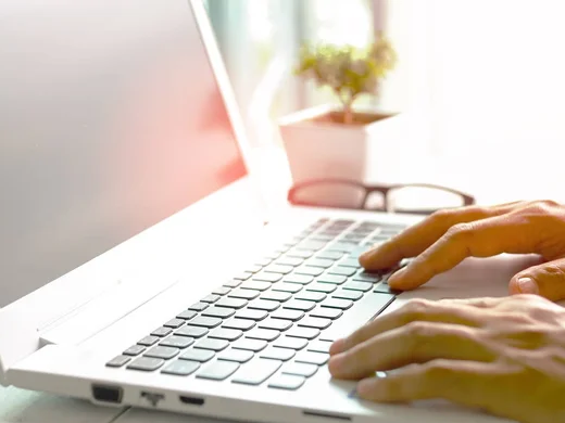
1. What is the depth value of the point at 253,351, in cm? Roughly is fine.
78 centimetres
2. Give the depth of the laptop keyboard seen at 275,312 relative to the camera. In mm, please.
837 millimetres
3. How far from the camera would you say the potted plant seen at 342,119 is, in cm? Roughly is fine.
120 centimetres
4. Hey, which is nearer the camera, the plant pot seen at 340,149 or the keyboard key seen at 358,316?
The keyboard key
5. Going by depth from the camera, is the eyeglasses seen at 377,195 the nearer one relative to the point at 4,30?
No
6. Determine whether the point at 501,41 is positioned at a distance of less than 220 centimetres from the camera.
Yes
